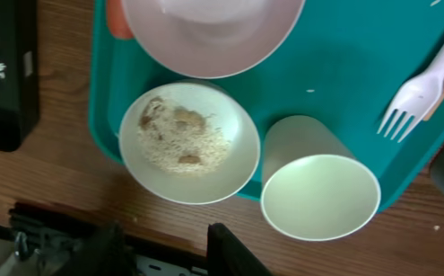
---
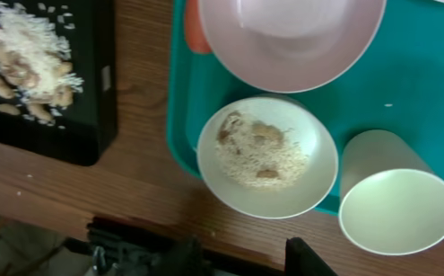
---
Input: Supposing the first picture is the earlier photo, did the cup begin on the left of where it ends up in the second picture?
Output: yes
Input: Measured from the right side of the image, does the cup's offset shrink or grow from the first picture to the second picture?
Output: shrink
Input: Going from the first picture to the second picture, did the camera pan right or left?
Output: left
